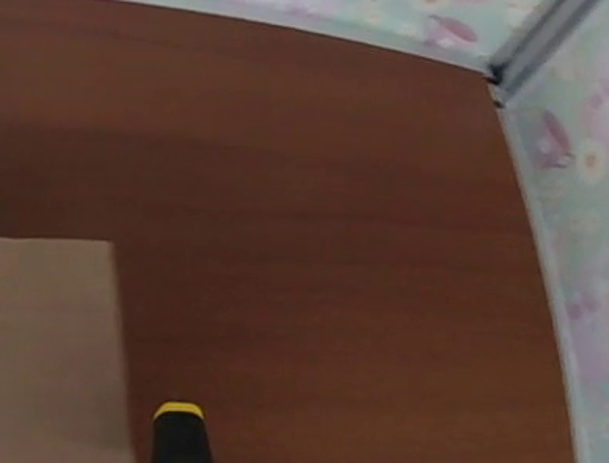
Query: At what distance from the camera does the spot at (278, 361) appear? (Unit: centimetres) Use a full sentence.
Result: From where the picture was taken, the spot at (278, 361) is about 39.5 centimetres away.
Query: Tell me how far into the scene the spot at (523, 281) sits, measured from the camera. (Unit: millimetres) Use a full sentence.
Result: The spot at (523, 281) is at a depth of 508 millimetres.
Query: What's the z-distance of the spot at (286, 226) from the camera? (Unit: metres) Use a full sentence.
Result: Relative to the camera, the spot at (286, 226) sits at a depth of 0.440 metres.
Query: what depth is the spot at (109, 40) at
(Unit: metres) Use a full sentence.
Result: The spot at (109, 40) is at a depth of 0.452 metres.
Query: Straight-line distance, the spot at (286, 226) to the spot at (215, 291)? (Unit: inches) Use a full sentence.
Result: The actual distance between the spot at (286, 226) and the spot at (215, 291) is close to 2.8 inches.
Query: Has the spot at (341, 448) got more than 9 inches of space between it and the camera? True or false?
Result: true
